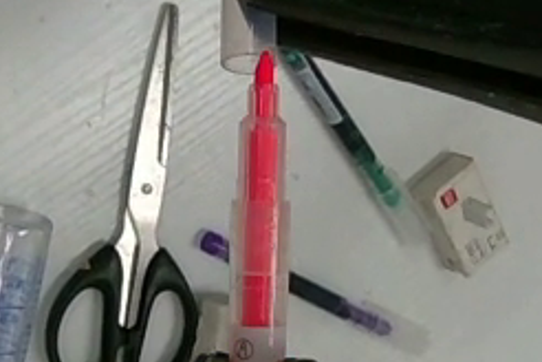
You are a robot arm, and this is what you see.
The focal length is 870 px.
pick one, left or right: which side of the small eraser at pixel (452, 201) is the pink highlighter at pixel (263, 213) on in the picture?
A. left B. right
A
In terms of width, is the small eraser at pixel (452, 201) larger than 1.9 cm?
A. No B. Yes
B
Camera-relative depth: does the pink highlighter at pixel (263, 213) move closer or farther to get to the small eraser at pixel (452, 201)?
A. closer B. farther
B
